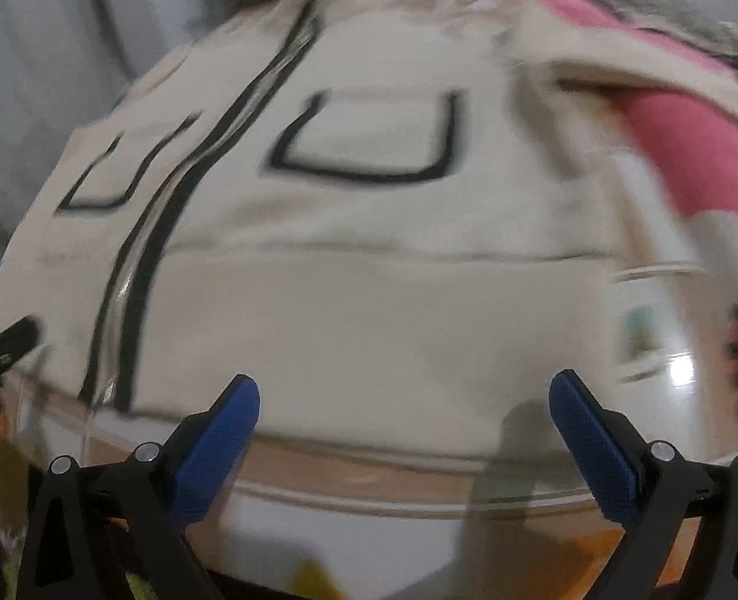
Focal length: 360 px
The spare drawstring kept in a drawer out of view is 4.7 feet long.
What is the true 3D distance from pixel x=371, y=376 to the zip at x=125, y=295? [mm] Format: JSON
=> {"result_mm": 136}
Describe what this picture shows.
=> A cream garment with dark trim lies spread out on a glossy surface, with a gripper's two blue-padded fingers in the foreground.
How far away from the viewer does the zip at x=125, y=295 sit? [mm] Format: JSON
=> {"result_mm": 158}
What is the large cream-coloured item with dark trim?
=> It is a jacket or similar zip-front garment.
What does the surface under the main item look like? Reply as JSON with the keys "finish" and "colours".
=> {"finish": "glossy", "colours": ["white", "brown"]}
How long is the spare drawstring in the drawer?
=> 4.7 feet
